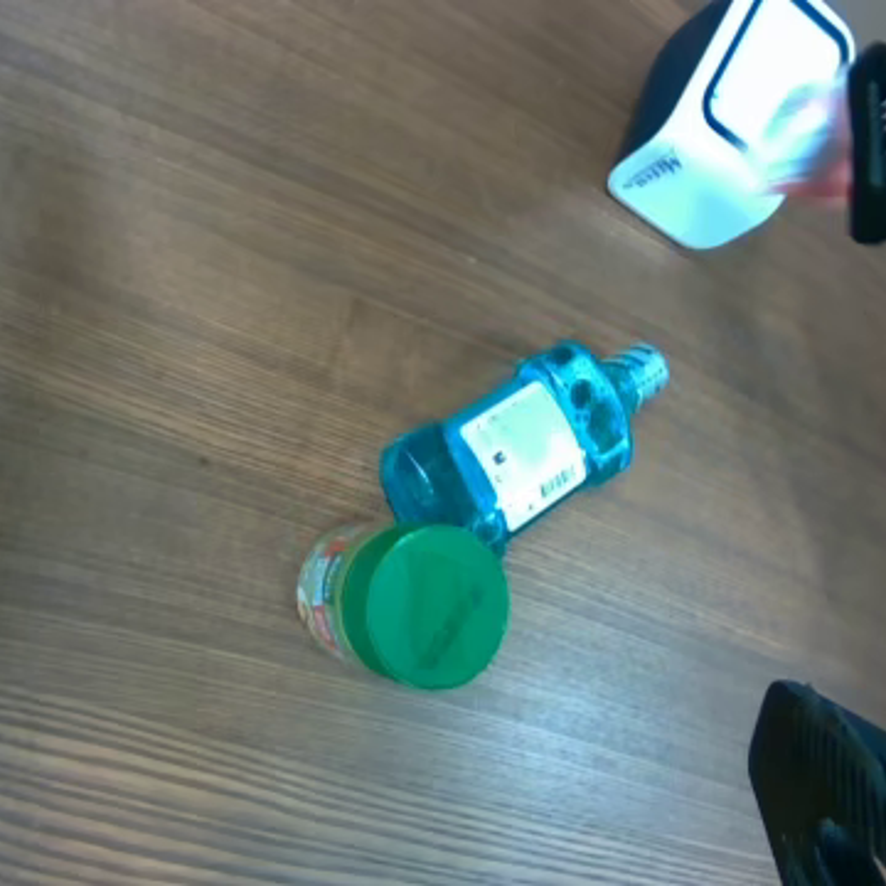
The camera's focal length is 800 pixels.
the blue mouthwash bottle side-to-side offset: right: 6 centimeters
